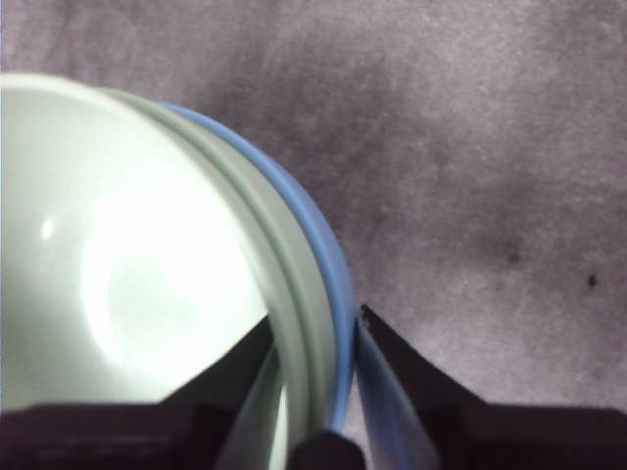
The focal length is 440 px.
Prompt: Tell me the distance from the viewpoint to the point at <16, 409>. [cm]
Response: about 14.8 cm

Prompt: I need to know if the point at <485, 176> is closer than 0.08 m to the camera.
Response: no

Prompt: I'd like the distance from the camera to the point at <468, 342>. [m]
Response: about 0.155 m

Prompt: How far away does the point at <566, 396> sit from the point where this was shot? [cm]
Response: about 14.5 cm

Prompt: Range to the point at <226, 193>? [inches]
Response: about 3.8 in

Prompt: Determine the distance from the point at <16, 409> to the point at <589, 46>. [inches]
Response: about 8.7 in

